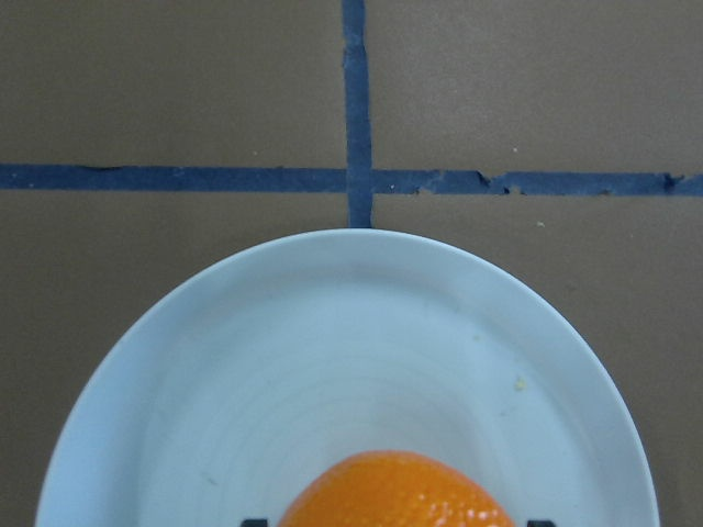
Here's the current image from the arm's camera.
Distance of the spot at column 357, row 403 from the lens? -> approximately 175mm
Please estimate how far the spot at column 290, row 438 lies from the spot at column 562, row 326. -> approximately 99mm
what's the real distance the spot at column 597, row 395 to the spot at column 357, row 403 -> approximately 80mm
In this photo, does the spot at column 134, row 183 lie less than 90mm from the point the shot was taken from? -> no
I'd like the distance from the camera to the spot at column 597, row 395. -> approximately 169mm
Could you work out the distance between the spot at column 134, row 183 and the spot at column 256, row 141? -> approximately 47mm
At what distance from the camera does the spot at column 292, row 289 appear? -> approximately 175mm
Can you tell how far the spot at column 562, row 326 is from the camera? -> approximately 170mm
